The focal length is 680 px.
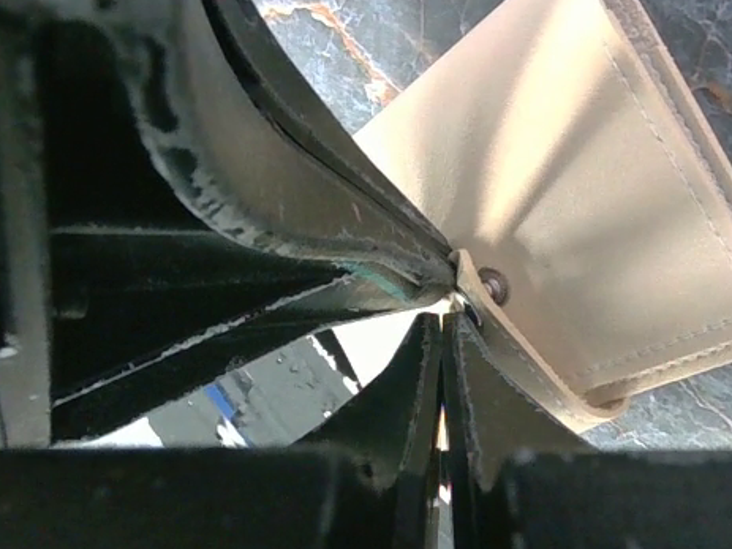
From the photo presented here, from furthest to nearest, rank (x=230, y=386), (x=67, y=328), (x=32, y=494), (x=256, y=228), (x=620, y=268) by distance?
(x=230, y=386), (x=620, y=268), (x=67, y=328), (x=256, y=228), (x=32, y=494)

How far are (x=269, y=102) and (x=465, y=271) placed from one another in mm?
63

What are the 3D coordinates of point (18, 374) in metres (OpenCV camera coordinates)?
(-0.037, 0.010, 0.078)

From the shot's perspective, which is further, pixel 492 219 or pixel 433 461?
pixel 492 219

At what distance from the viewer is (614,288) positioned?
4.76 inches

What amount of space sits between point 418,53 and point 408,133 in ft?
0.073

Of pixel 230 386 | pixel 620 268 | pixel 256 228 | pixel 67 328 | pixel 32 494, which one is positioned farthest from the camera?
pixel 230 386

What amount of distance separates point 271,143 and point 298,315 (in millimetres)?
55

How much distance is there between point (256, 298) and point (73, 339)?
0.085ft

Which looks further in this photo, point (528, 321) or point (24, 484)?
point (528, 321)

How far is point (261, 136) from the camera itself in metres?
0.075

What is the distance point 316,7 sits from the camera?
0.174 meters

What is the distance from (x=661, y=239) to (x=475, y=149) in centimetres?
4.1

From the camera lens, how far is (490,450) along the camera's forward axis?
0.248 ft

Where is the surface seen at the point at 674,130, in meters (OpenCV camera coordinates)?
(0.051, -0.024, 0.106)

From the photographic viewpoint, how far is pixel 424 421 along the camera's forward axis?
87 millimetres

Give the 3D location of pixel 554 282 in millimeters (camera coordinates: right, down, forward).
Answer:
(37, 2, 129)

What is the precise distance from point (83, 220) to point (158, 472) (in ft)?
0.123

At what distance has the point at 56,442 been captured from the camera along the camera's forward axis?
0.109 metres

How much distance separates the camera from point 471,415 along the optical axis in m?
0.088

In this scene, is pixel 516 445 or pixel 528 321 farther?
pixel 528 321

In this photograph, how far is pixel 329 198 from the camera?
0.093m

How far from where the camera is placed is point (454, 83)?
5.32 inches
